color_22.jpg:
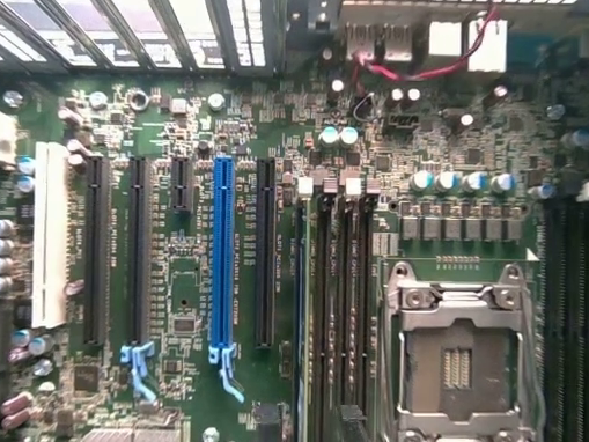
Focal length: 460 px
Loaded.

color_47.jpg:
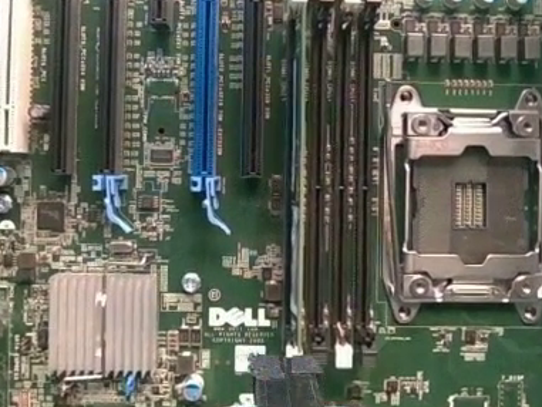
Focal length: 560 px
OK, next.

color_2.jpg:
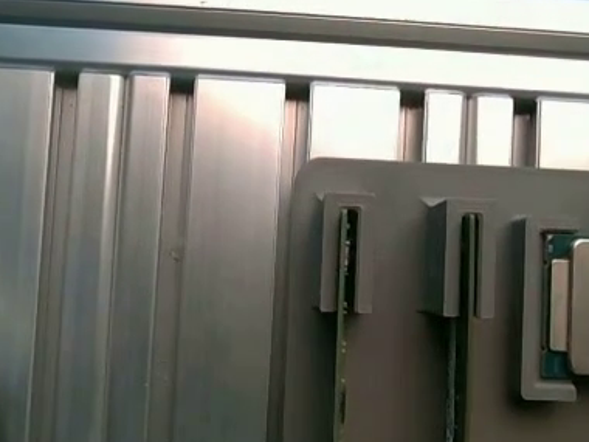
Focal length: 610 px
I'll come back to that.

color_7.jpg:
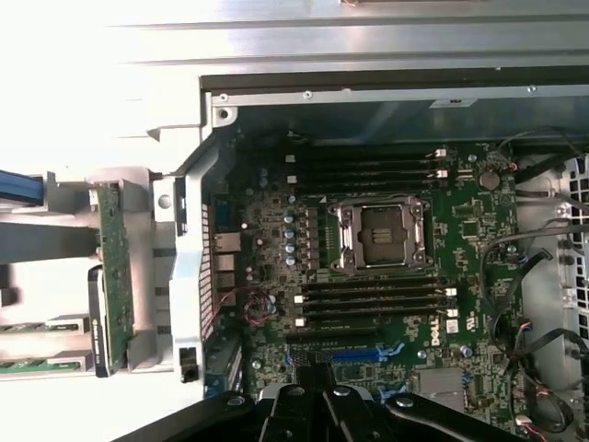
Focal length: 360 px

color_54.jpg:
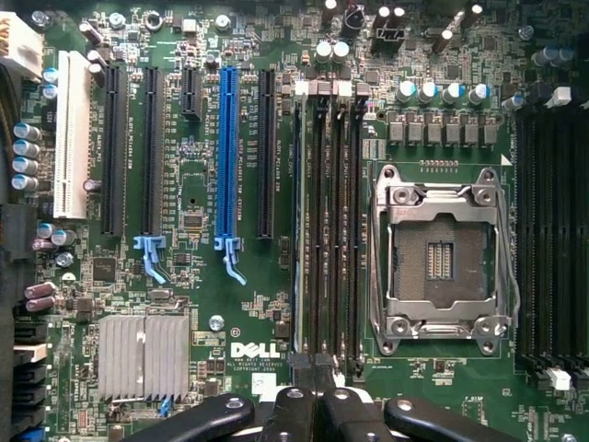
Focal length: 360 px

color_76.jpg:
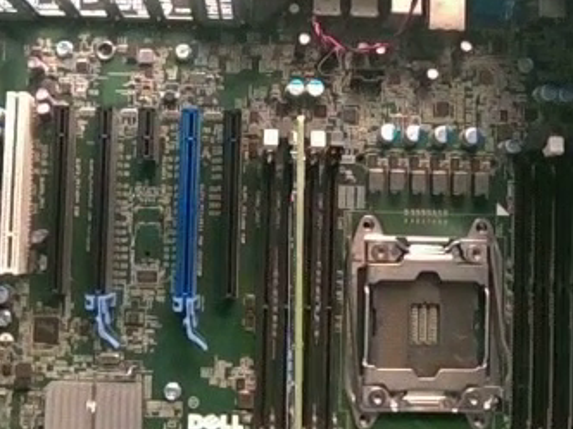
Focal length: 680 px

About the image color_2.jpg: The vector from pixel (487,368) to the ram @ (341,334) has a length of 5.5 cm.
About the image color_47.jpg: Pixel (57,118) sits 23.1 cm from the camera.
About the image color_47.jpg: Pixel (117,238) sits 24.5 cm from the camera.
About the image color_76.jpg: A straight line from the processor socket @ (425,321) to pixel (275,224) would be 8.7 cm long.
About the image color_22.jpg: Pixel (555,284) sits 22.9 cm from the camera.
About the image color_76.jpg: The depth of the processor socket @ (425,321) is 33.5 cm.
